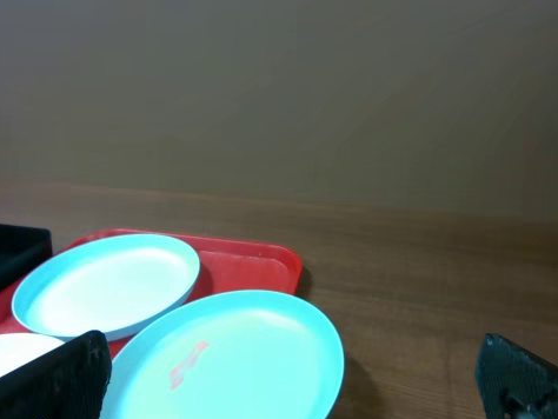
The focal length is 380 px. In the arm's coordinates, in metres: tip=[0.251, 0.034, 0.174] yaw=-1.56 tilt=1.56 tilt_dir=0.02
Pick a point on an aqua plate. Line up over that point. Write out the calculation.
Aqua plate: at (232, 358)
Going straight down, the gripper lands: below the image
Offset right in the image ≈ -0.052 m
Offset up in the image ≈ 0.166 m
Image right, in the arm's axes = (cos(yaw), sin(yaw)) = (cos(-1.56), sin(-1.56)) = (0.011, -1.000)
Image up, in the arm's axes = (-sin(yaw), cos(yaw)) = (1.000, 0.011)
Move = offset right × image right + offset up × image up = -0.052 × (0.011, -1.000) + 0.166 × (1.000, 0.011) = (0.165, 0.054) m
Target = tip + move = (0.251, 0.034) + (0.165, 0.054) = (0.416, 0.088) m
Length of the move = √(0.165² + 0.054²) = 0.174 m
Lined up before moving (within 0.02 m)? 0.174 ≥ 0.02, so no
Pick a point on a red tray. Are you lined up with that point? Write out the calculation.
Red tray: at (274, 261)
Going straight down, the gripper lands: below the image
Offset right in the image ≈ -0.025 m
Offset up in the image ≈ 0.327 m
Image right, in the arm's axes = (cos(yaw), sin(yaw)) = (cos(-1.56), sin(-1.56)) = (0.011, -1.000)
Image up, in the arm's axes = (-sin(yaw), cos(yaw)) = (1.000, 0.011)
Move = offset right × image right + offset up × image up = -0.025 × (0.011, -1.000) + 0.327 × (1.000, 0.011) = (0.327, 0.029) m
Target = tip + move = (0.251, 0.034) + (0.327, 0.029) = (0.578, 0.063) m
Length of the move = √(0.327² + 0.029²) = 0.328 m
Lined up (within 0.02 m)? 0.328 ≥ 0.02, so no
